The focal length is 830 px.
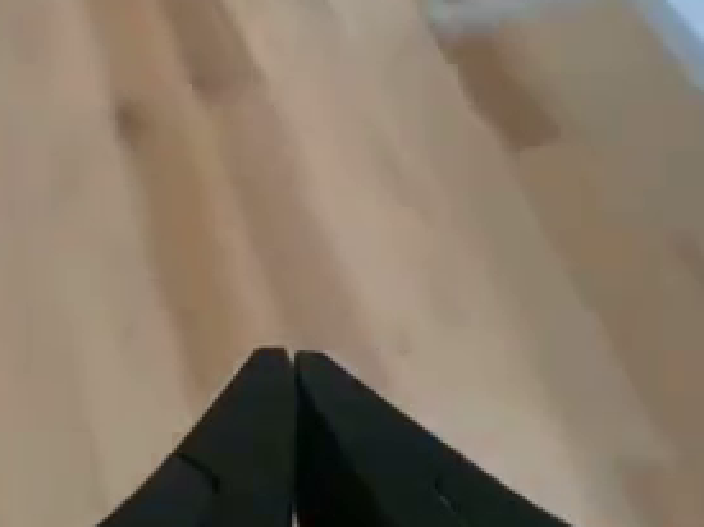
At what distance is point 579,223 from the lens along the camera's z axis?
0.401 m

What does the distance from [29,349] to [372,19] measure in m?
0.254

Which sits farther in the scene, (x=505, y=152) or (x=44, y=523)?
(x=505, y=152)

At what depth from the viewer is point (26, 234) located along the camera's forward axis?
0.394 meters

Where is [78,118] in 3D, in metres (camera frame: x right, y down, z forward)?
(-0.147, -0.078, 0.429)

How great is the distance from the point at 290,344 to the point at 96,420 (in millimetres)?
91

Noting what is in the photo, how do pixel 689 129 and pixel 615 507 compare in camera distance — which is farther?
pixel 689 129

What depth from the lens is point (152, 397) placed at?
14.05 inches

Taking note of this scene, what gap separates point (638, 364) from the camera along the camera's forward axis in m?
0.370

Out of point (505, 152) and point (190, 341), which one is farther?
point (505, 152)

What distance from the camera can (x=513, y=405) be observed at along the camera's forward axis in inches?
14.16

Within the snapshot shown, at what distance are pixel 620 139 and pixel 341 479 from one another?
1.243 ft

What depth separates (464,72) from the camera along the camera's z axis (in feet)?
1.454

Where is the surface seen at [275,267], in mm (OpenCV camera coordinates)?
(-37, 2, 388)

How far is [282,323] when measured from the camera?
375 millimetres

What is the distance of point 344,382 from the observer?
0.094 metres

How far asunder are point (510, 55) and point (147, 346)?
24.1 cm

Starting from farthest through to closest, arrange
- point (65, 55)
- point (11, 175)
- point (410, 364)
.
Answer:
point (65, 55)
point (11, 175)
point (410, 364)

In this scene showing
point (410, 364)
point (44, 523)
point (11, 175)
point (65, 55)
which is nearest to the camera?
point (44, 523)

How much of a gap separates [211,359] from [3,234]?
12.8cm

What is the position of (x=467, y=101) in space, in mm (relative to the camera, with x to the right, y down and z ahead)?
(56, -82, 435)

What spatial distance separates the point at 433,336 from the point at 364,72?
0.152m

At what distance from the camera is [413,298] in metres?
0.382
